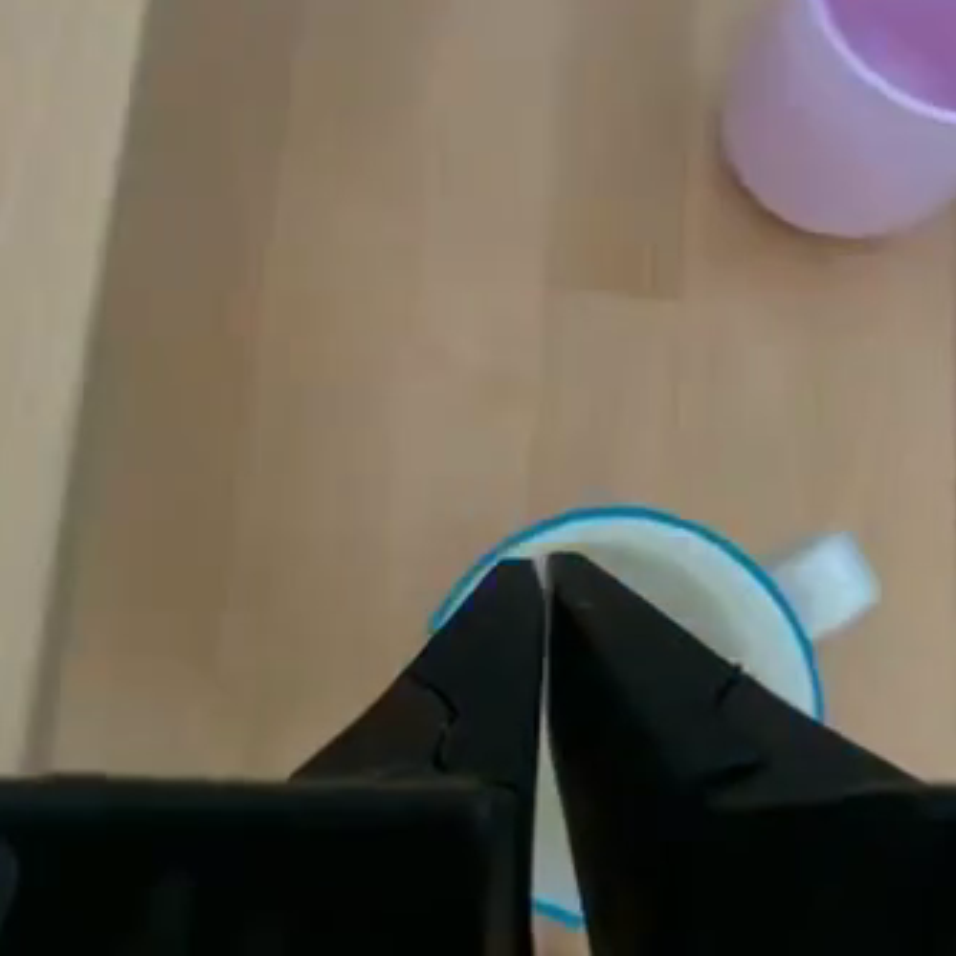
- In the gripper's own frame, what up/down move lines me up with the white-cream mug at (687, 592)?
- 1.7 inches down
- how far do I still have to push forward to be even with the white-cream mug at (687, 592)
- ~3.2 inches
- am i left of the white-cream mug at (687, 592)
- yes
